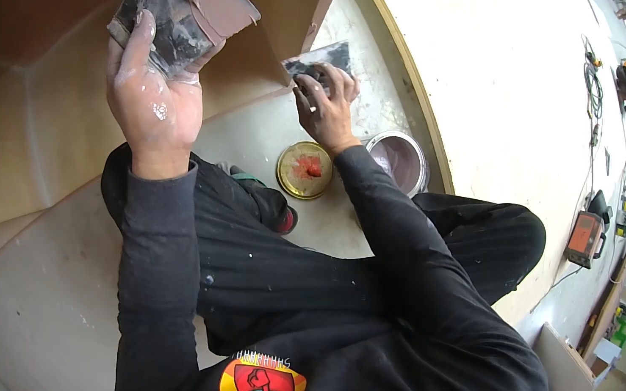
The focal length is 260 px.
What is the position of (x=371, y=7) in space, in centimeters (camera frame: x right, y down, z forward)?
(19.4, -59.0, 65.6)

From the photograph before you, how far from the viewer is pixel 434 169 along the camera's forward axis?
764mm

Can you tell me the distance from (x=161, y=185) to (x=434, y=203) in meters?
0.549

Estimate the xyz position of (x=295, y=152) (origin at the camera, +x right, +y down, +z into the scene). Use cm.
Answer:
(-4.6, -11.4, 69.1)

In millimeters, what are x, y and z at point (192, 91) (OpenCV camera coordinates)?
(-103, -90, 195)

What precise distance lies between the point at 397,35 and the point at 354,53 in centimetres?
14.7

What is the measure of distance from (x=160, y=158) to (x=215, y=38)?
10.3 centimetres

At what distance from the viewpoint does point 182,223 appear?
0.233 m

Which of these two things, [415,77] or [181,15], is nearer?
[181,15]

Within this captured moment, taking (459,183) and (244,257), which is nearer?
(244,257)

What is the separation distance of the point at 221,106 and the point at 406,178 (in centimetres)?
50.6

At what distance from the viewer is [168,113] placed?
0.164 m

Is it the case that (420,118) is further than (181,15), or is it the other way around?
(420,118)

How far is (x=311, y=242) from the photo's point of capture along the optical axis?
729 millimetres

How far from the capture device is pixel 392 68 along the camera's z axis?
72.0 cm

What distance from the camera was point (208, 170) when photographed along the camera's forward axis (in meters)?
0.370

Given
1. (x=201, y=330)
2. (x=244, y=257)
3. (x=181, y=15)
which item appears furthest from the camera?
(x=201, y=330)

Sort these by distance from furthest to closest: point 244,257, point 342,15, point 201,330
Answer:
point 342,15, point 201,330, point 244,257

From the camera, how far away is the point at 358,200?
42.9 centimetres

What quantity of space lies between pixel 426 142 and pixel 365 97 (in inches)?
9.26

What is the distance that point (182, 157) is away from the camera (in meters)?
0.206

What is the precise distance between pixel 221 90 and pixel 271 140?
192 millimetres

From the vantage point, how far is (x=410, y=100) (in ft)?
2.363
